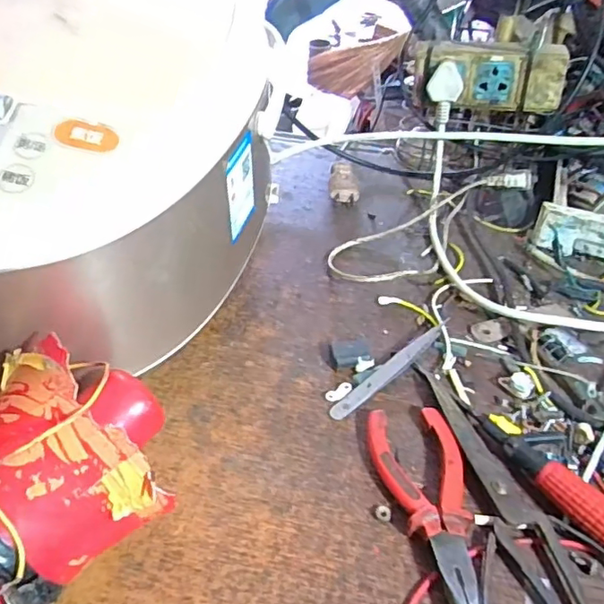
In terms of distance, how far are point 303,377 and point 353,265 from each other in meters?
0.138

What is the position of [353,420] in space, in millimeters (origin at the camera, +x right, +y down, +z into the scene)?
(35, 81, 385)

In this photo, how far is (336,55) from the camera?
2423 millimetres

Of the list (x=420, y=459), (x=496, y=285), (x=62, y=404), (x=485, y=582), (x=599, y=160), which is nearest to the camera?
(x=62, y=404)

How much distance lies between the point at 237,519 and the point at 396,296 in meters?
0.228

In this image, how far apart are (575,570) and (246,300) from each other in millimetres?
293

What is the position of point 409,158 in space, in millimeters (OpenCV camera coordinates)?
(122, -164, 645)

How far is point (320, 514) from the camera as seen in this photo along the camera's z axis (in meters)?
0.333

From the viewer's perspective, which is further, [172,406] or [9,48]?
[172,406]

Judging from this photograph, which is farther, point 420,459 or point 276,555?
point 420,459

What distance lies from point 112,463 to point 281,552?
118mm

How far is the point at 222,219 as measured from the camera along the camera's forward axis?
0.372 metres

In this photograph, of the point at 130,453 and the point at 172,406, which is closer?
the point at 130,453

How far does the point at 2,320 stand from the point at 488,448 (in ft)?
0.983

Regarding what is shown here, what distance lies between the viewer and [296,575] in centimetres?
30.8

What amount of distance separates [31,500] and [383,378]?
23.7 centimetres

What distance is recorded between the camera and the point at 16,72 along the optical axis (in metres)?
0.308

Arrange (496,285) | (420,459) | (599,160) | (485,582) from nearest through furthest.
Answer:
(485,582) < (420,459) < (496,285) < (599,160)

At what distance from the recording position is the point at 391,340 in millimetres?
436

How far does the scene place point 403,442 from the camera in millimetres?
373

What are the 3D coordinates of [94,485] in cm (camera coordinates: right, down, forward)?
(-9.4, 8.3, 25.6)

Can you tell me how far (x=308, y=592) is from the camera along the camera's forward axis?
0.301 meters

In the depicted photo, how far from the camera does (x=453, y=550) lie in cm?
30.3
